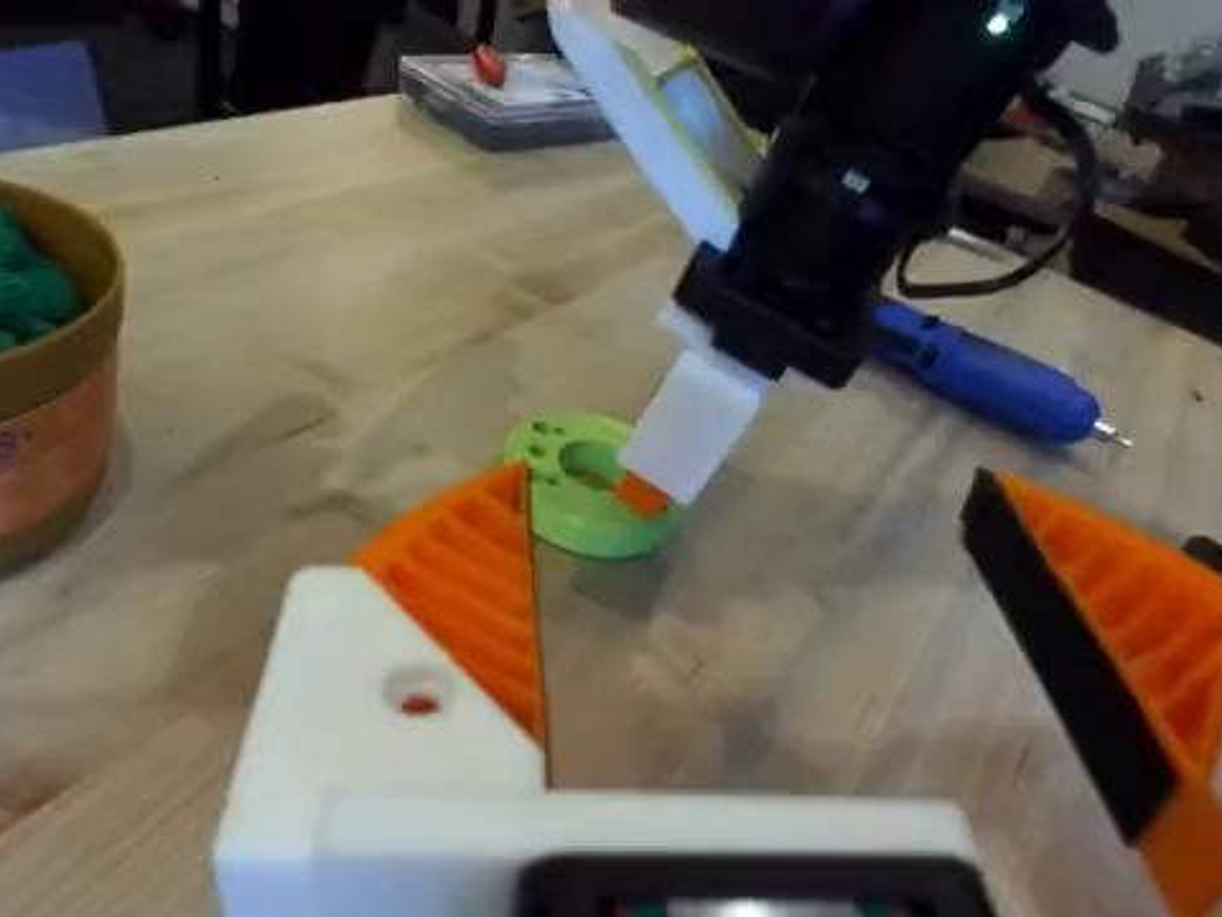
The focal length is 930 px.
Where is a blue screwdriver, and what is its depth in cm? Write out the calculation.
Location: (1006, 385)
Edge pixels: (985, 419), (1015, 351)
Span in the image = √((1015 − 985)² + (419 − 351)²) = 74 px
True span ≈ 4.7 cm
Distance = focal length × true span / span in the image = 930 × 4.7 / 74 = 59.1 cm
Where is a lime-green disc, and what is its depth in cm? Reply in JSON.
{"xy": [571, 444], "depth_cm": 44.8}
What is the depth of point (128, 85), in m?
2.887
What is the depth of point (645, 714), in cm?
35.4
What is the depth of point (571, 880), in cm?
8.0
